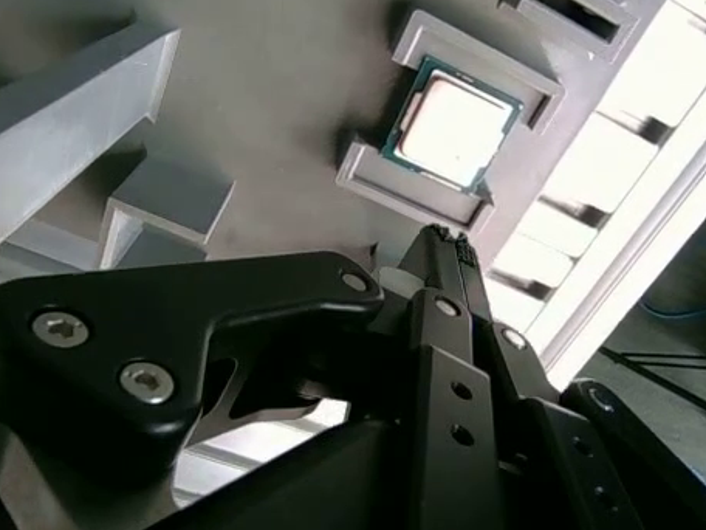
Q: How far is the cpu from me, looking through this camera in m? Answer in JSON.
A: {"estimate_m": 0.210}
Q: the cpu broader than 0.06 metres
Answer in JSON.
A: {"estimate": false}
